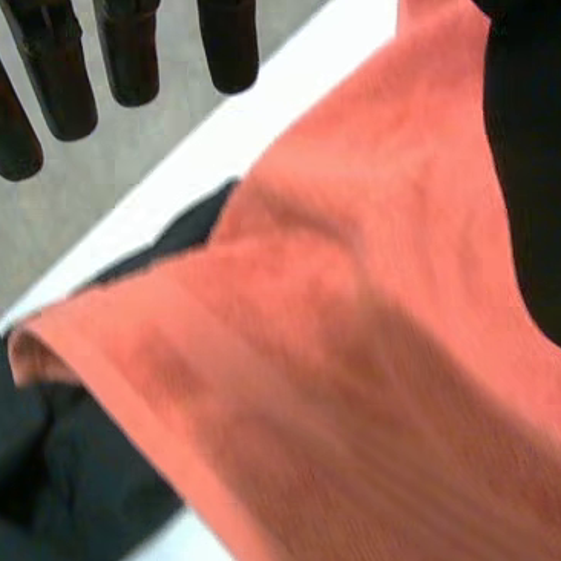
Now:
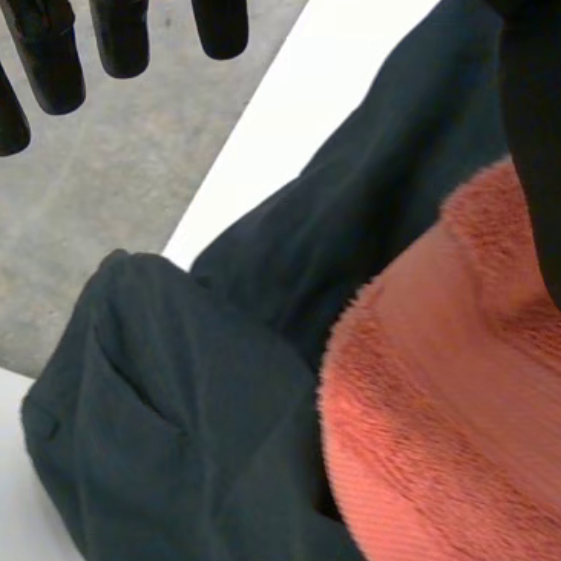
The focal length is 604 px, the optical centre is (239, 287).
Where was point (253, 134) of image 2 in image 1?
[107, 234]
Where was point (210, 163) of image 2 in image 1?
[70, 247]
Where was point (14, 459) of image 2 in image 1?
out of view
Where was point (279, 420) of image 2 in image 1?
[4, 446]
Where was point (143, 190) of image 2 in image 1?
[6, 255]
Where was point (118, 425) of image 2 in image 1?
out of view
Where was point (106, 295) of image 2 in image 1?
out of view
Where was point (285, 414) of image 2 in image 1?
[10, 443]
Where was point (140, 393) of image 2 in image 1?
out of view
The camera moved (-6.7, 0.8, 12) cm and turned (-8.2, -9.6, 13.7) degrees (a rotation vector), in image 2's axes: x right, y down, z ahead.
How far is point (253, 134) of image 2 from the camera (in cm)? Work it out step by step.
Same point in image 1: (107, 234)
Lens distortion: small
Without the rotation = (107, 234) rotated by (8.2, 9.6, -13.7) degrees = (189, 169)
Disparity in x = 189 − 253 = -64 px
Pixels from centre = 189 − 239 = -50 px
Depth = (focal length × move right − pixels from centre × move ahead) / disparity = (604 × (-6.7) − (-50) × 12) / (-64) = (-4046.8 − (-600)) / (-64) = -3446.8 / (-64) = 53.9 cm
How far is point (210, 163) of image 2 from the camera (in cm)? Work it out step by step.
Same point in image 1: (70, 247)
Lens distortion: small
Without the rotation = (70, 247) rotated by (8.2, 9.6, -13.7) degrees = (158, 191)
Disparity in x = 158 − 210 = -52 px
Pixels from centre = 158 − 239 = -81 px
Depth = (focal length × move right − pixels from centre × move ahead) / disparity = (604 × (-6.7) − (-81) × 12) / (-52) = (-4046.8 − (-972)) / (-52) = -3074.8 / (-52) = 59.1 cm
